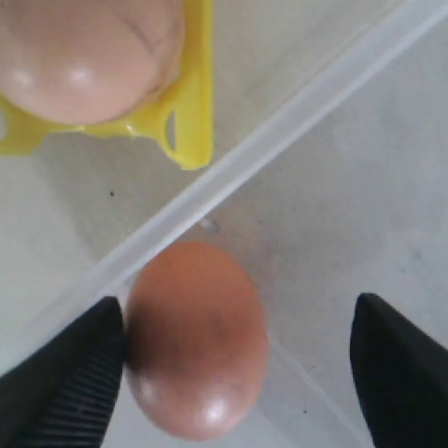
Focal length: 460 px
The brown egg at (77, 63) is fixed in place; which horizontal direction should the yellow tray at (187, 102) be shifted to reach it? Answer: left
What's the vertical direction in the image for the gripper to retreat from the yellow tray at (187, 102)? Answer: down
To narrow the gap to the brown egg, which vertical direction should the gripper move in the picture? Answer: up
